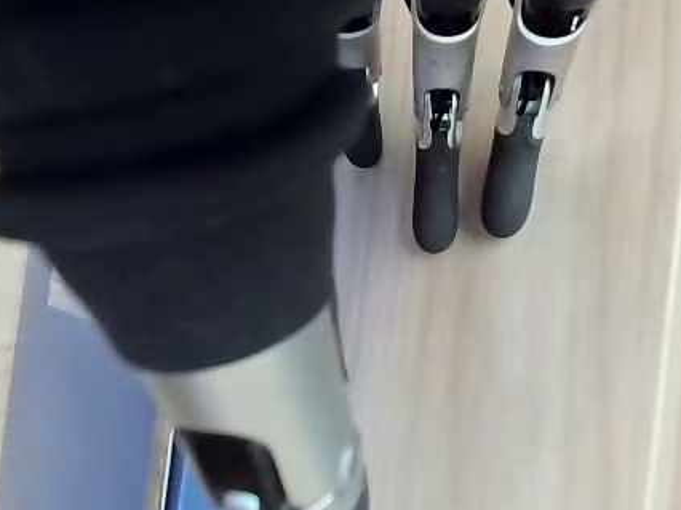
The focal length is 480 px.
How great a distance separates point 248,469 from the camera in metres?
0.070

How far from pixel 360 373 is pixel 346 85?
12.4 cm

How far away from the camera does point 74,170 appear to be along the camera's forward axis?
0.051m

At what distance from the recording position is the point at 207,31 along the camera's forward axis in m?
0.047

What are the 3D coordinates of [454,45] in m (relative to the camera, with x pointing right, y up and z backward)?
(0.028, 0.052, -0.118)

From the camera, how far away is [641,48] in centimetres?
13.2

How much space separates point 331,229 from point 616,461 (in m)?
0.107

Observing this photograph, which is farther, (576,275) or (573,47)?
(576,275)

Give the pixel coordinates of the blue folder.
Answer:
(80, 499)

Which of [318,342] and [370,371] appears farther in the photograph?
[370,371]

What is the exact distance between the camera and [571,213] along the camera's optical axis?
14.0 centimetres

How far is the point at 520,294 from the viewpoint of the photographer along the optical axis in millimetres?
147

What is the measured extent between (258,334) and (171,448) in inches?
4.62

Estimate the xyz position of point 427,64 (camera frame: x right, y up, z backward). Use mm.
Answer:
(22, 49, -125)

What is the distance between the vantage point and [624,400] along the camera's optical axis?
0.398 ft

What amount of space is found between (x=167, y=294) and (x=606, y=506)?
0.402 ft

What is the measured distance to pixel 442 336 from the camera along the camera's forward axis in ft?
0.525

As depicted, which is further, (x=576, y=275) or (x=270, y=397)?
(x=576, y=275)
